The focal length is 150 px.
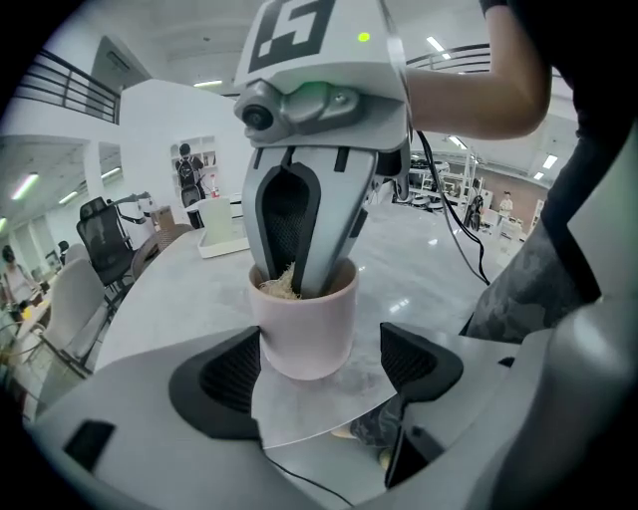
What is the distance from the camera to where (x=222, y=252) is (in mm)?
315

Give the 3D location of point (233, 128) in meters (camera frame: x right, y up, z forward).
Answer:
(-1.643, 2.356, 2.128)

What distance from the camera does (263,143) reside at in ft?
0.342

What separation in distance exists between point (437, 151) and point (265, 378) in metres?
4.069

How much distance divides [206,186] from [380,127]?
11.070 ft

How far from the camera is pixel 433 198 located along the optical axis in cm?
269.3

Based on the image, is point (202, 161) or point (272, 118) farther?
point (202, 161)

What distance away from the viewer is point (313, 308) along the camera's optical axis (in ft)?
0.254

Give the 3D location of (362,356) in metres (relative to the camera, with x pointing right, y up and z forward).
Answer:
(0.043, -0.106, 0.134)

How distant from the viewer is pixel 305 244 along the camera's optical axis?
10.1 cm

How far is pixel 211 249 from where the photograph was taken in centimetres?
30.0

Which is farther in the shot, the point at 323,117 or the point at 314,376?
the point at 314,376

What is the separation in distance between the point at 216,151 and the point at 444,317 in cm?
352.7

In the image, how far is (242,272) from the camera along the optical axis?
0.857 feet

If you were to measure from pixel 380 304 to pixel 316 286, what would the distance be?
0.444 feet

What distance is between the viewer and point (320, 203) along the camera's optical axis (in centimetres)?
9.5

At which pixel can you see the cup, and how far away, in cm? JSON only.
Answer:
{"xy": [304, 324], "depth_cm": 9.5}
